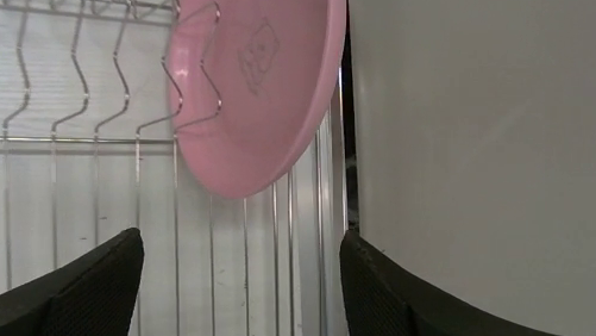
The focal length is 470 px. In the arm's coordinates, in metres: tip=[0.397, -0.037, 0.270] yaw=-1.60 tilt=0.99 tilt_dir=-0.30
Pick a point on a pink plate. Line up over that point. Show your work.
Pink plate: pixel (259, 39)
Spot straight below the gripper: (134, 222)
Offset right in the picture ~ 0.062 m
Offset up in the picture ~ 0.123 m
Picture right, in the arm's axes = (cos(yaw), sin(yaw)) = (cos(-1.60), sin(-1.60)) = (-0.029, -1.000)
Picture up, in the arm's axes = (-sin(yaw), cos(yaw)) = (1.000, -0.029)
Move = offset right * picture right + offset up * picture up = 0.062 * (-0.029, -1.000) + 0.123 * (1.000, -0.029) = (0.121, -0.066) m
New position = tip + move = (0.397, -0.037) + (0.121, -0.066) = (0.518, -0.103) m
Length of the move = sqrt(0.121**2 + (-0.066)**2) = 0.138 m
Already lined up (within 0.02 m)? 0.138 >= 0.02, so no
